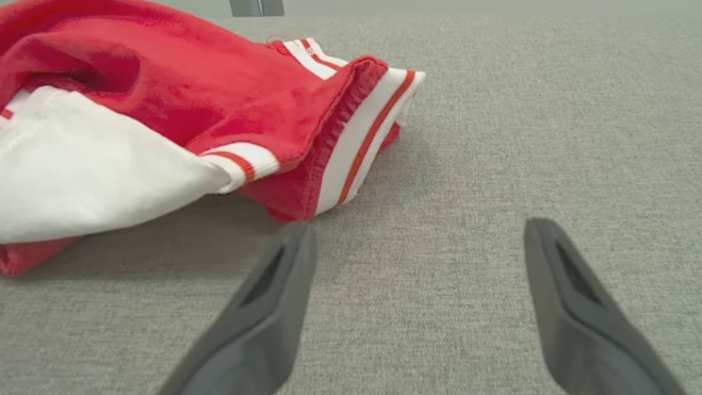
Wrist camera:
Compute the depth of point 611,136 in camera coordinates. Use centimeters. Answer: Approx. 26.1 cm.
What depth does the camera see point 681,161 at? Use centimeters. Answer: Approx. 24.3 cm.
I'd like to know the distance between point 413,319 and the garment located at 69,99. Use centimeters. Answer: Approx. 15.7 cm.
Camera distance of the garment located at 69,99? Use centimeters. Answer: Approx. 21.3 cm.
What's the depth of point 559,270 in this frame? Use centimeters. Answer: Approx. 8.4 cm.
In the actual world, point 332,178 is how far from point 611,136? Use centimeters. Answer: Approx. 15.4 cm.
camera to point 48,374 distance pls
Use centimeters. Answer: Approx. 18.1 cm.
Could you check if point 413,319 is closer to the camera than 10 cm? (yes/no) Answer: No.
